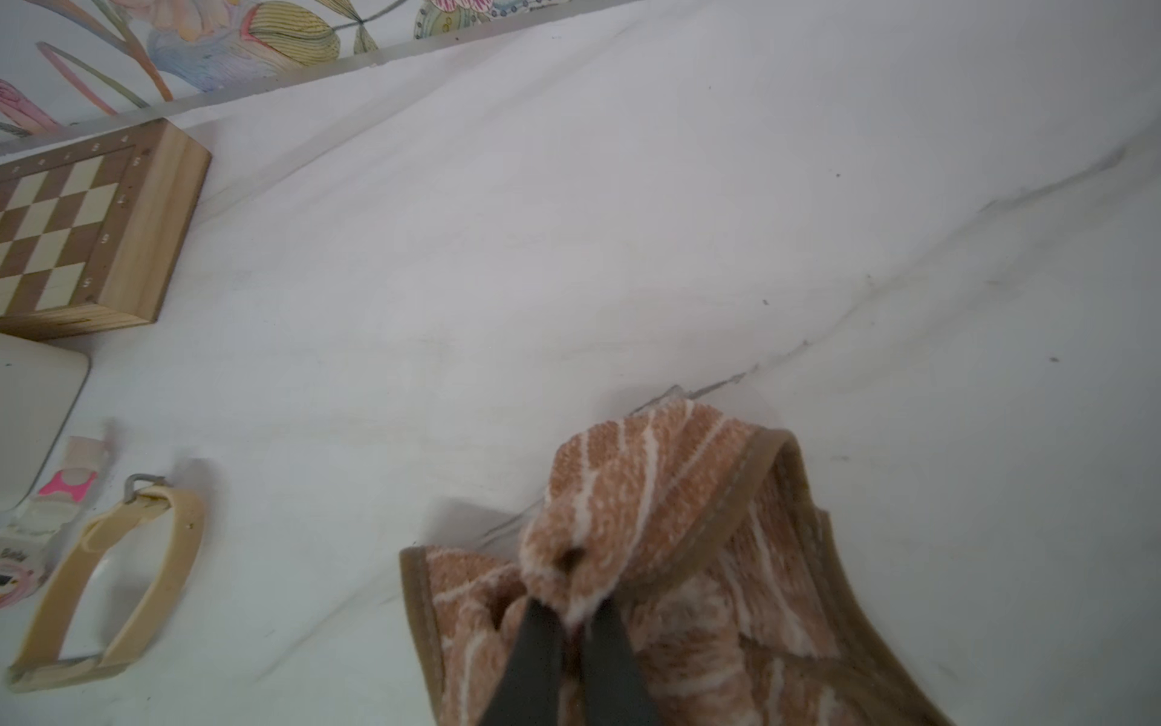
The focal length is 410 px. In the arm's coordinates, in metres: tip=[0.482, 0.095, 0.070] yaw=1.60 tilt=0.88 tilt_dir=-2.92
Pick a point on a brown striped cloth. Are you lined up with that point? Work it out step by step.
Brown striped cloth: at (660, 503)
Spot straight below the gripper: (569, 580)
Gap right in the image ≈ 0.021 m
Gap up in the image ≈ 0.015 m
Image right, in the arm's axes = (cos(yaw), sin(yaw)) = (cos(1.60), sin(1.60)) = (-0.029, 1.000)
Image up, in the arm's axes = (-sin(yaw), cos(yaw)) = (-1.000, -0.029)
Move = gap right × image right + gap up × image up = 0.021 × (-0.029, 1.000) + 0.015 × (-1.000, -0.029) = (-0.016, 0.021) m
New position = tip + move = (0.482, 0.095) + (-0.016, 0.021) = (0.466, 0.116) m
Length of the move = √((-0.016)² + 0.021²) = 0.026 m
Lined up (within 0.02 m)? 0.026 ≥ 0.02, so no
